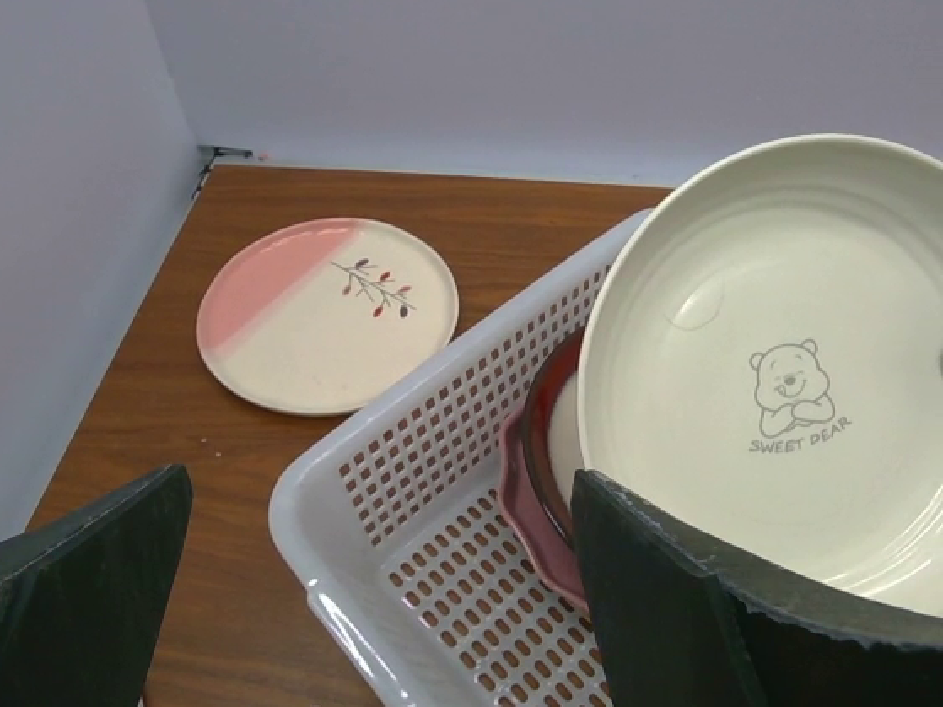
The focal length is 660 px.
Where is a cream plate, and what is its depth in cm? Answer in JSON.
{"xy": [329, 306], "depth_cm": 52.9}
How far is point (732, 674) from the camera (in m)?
0.075
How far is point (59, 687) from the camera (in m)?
0.094
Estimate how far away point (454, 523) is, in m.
0.421
